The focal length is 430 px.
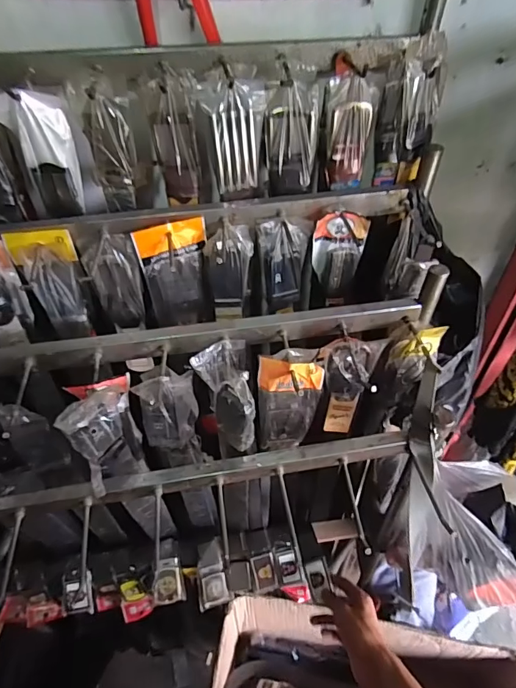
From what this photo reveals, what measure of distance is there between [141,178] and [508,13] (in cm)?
47.9

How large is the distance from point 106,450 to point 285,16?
529mm

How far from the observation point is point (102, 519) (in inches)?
25.24

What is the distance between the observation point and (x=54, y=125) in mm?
449

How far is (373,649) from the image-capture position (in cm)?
50.3

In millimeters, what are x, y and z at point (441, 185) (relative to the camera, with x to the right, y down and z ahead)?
(276, -237, 638)

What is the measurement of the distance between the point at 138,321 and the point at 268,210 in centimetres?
21.7

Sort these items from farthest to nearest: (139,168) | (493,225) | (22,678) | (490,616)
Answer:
1. (490,616)
2. (22,678)
3. (493,225)
4. (139,168)

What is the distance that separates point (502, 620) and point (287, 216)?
149.9 cm

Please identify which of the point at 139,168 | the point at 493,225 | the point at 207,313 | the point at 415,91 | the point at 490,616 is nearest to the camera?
the point at 415,91

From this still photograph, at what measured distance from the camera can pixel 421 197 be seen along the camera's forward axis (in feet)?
1.692

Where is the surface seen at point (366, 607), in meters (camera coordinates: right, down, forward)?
(0.145, 0.351, 0.567)

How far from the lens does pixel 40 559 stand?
0.670 meters

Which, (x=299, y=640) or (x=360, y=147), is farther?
(x=299, y=640)

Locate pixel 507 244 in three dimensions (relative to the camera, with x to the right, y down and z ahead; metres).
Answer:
(0.431, -0.171, 0.734)

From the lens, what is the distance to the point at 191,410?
500 millimetres

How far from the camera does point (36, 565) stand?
66.7 centimetres

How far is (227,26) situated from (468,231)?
0.460 m

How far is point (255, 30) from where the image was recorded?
1.653ft

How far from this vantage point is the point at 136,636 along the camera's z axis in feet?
3.961

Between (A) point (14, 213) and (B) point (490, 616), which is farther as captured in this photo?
(B) point (490, 616)

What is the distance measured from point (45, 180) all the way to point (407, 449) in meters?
0.501

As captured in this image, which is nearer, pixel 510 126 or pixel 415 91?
pixel 415 91
